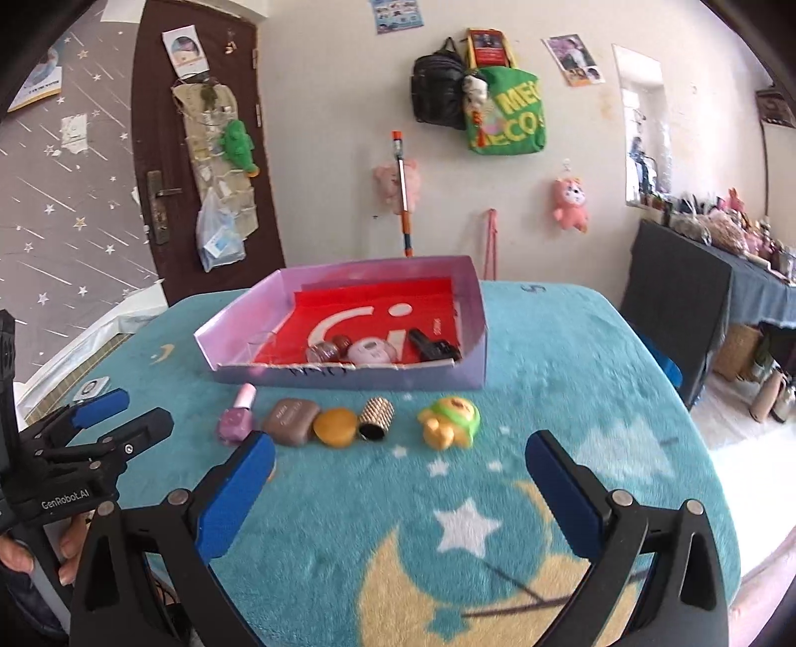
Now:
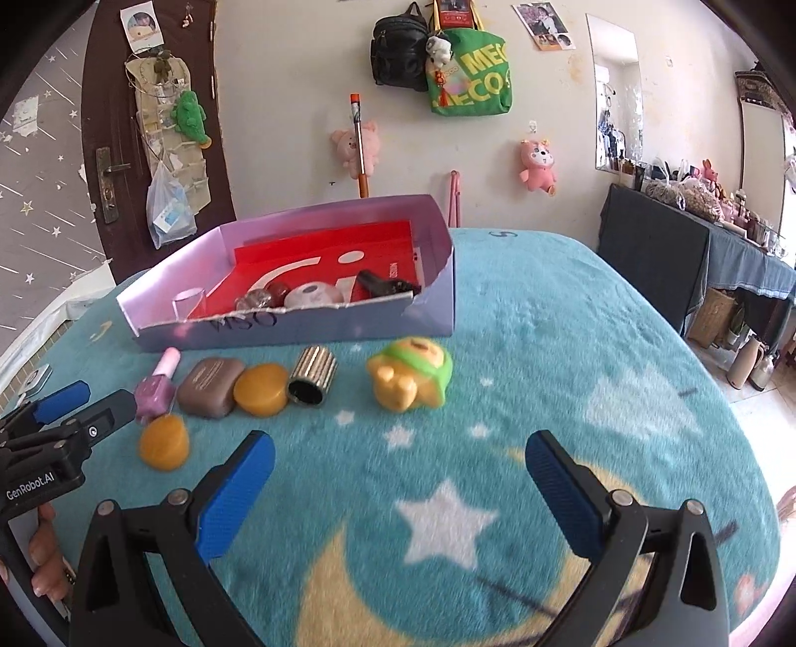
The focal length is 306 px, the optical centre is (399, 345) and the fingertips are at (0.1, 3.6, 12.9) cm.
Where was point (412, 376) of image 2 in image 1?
[451, 426]
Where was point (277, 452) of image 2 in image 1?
[350, 474]
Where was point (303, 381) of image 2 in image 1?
[372, 425]
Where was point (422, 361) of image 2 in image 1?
[458, 415]
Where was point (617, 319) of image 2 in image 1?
[620, 376]
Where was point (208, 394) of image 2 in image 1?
[291, 428]
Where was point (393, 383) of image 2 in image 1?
[437, 431]
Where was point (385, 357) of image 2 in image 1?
[432, 412]
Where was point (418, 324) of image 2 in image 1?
[456, 382]
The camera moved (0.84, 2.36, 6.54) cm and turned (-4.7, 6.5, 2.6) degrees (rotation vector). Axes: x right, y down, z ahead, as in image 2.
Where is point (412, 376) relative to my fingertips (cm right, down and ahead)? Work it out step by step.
Match in image 1: (451, 426)
Lens distortion: too large to triangulate
Estimated depth ≈ 14.9 cm
Right of the camera = (x - centre x) × depth / focal length = (412 - 399) × 14.9 / 306 = 0.6 cm
Down from the camera = (y - centre y) × depth / focal length = (376 - 345) × 14.9 / 306 = 1.5 cm
Offset = (right, down, depth) - fingertips = (0.6, 1.5, 14.9) - (0.1, 3.6, 12.9) = (0.5, -2.1, 2.0) cm
If I closed now, would that point be between the fingertips? no
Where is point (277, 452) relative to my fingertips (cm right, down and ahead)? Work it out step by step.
Match in image 1: (350, 474)
Lens distortion: too large to triangulate
Estimated depth ≈ 14.8 cm
Right of the camera ≈ -6.5 cm
Down from the camera ≈ 5.8 cm
Offset = (right, down, depth) - fingertips = (-6.5, 5.8, 14.8) - (0.1, 3.6, 12.9) = (-6.6, 2.2, 1.9) cm
If I closed now, would that point be between the fingertips? no
